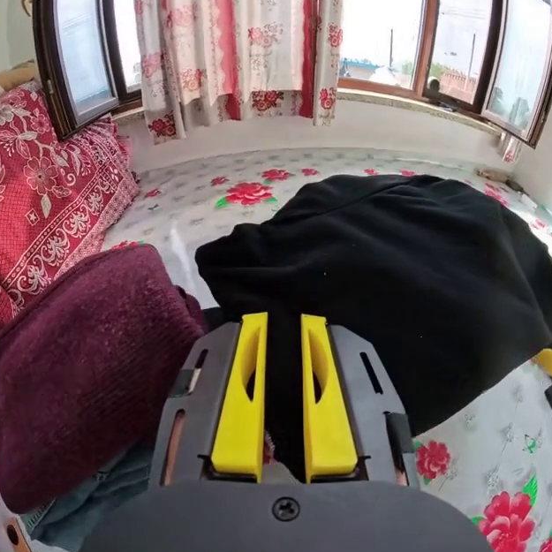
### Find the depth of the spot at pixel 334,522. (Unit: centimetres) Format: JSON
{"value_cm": 3.5}

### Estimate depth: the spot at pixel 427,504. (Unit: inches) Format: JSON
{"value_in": 1.3}

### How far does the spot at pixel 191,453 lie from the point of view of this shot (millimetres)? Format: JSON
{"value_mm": 56}

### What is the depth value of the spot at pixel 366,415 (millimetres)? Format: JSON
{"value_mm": 66}

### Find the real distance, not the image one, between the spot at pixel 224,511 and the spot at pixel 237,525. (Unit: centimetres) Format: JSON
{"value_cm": 0.4}

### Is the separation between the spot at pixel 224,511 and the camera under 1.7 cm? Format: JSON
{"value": false}

